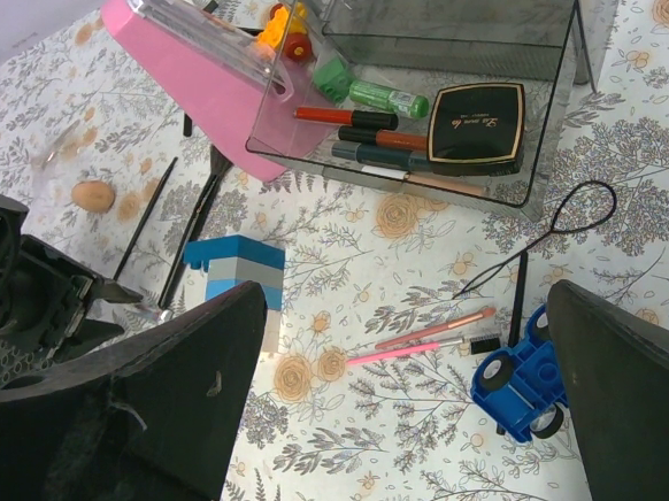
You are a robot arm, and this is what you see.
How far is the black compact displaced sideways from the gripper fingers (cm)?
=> To be in line with the black compact, the fingertips should slide 5.0 cm right.
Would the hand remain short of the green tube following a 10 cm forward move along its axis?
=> yes
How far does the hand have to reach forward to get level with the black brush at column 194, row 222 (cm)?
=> Depth-wise, along the approach, the black brush at column 194, row 222 lies in front of the fingers by 26.4 cm.
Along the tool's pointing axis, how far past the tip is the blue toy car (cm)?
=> In the gripper's forward direction, the gap from the tips to the blue toy car measures 4.8 cm.
